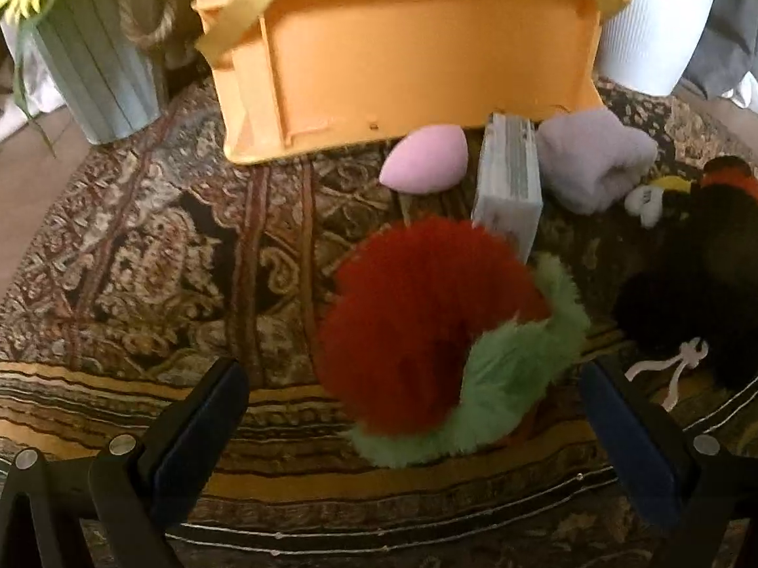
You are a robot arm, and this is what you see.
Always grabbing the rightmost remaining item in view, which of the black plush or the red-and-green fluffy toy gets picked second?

the red-and-green fluffy toy

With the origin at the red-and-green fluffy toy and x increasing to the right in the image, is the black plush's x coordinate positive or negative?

positive

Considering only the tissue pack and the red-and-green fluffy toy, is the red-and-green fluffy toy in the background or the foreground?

the foreground

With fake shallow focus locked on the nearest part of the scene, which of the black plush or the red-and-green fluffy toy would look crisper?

the red-and-green fluffy toy

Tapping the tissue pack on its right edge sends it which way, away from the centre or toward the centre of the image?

toward the centre

